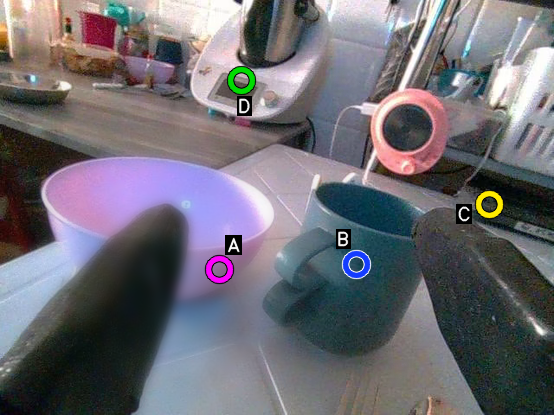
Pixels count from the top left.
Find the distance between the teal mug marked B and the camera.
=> 0.190 m.
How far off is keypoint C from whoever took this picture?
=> 0.572 m.
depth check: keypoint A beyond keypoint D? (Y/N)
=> N.
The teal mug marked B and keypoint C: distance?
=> 0.489 m.
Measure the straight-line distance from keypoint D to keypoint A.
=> 0.666 m.
